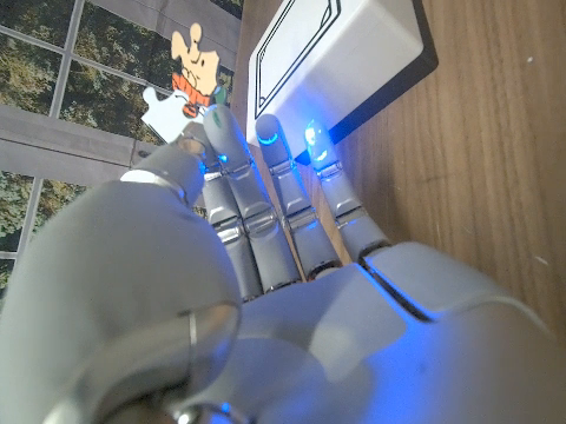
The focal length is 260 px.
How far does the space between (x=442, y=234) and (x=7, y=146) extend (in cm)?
58.5

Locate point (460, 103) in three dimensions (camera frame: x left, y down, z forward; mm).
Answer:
(-119, -67, 182)

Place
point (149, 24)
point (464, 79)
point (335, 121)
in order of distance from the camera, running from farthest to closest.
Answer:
point (149, 24), point (335, 121), point (464, 79)

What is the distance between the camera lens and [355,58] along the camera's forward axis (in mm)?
197

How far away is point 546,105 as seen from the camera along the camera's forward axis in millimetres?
144

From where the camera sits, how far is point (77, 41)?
480 mm

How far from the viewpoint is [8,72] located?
418 mm

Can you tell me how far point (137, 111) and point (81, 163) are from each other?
13.8 centimetres

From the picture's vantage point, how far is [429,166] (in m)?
0.192

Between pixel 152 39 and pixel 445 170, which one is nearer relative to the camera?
pixel 445 170

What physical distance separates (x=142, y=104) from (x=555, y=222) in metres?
0.604

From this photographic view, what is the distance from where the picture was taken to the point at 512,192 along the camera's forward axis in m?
0.149

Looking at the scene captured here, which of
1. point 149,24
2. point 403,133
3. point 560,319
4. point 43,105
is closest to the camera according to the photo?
point 560,319

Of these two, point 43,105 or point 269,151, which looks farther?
point 43,105

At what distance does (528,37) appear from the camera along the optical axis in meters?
0.157

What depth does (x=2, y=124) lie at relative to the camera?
0.401 meters

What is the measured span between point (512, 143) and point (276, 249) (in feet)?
0.476

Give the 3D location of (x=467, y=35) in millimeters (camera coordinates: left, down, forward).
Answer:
(-126, -111, 187)

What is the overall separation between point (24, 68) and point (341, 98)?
0.533 meters

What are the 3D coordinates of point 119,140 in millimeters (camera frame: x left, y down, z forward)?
(306, -122, 489)

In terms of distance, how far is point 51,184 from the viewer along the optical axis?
421 millimetres

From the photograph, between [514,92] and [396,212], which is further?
[396,212]

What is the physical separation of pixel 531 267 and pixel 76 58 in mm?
665
